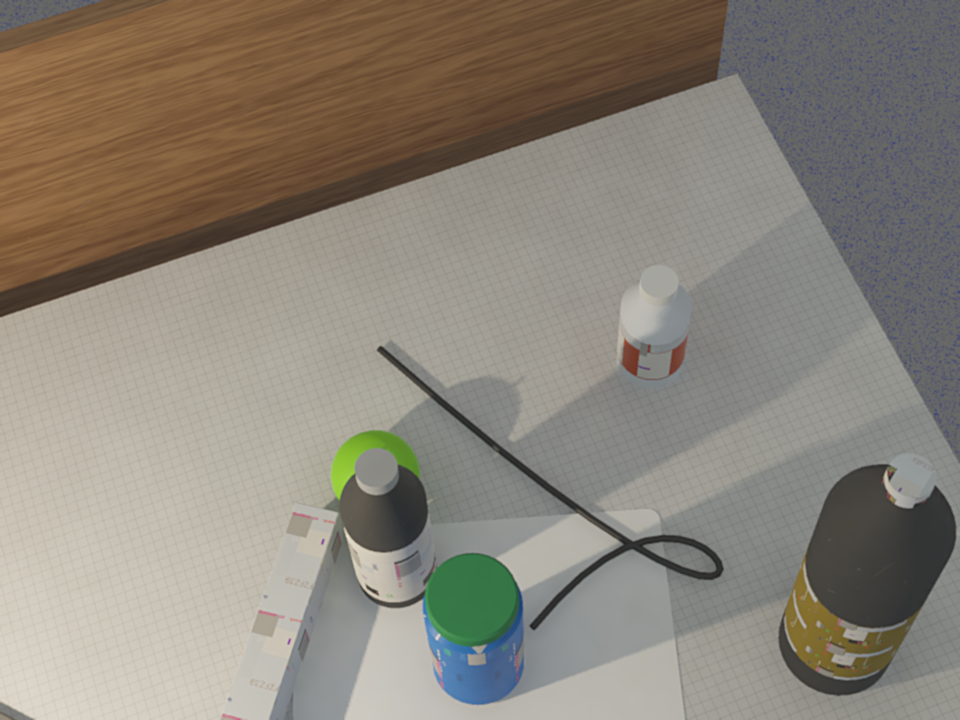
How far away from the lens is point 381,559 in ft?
4.125

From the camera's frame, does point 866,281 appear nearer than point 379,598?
No

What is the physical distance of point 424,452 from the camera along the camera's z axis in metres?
1.414

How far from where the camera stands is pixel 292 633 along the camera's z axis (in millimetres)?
1294

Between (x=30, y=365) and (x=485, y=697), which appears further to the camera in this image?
(x=30, y=365)

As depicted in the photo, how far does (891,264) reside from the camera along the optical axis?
2529 mm

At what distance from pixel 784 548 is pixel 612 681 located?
178 millimetres

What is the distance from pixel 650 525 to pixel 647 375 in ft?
0.417

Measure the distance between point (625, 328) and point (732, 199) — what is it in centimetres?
21.7

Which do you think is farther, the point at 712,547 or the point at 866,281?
the point at 866,281

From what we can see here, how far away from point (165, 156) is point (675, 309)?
1.518 feet

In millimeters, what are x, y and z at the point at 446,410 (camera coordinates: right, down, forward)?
(-28, 42, 1427)

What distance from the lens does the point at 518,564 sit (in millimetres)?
1364

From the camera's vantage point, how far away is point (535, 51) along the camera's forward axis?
153.6cm

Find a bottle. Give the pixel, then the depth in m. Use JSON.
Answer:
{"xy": [653, 328], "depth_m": 1.354}

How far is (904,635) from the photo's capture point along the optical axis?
1221 millimetres

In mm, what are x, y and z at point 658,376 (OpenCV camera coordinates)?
(148, 14, 1417)

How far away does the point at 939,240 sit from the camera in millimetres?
2546
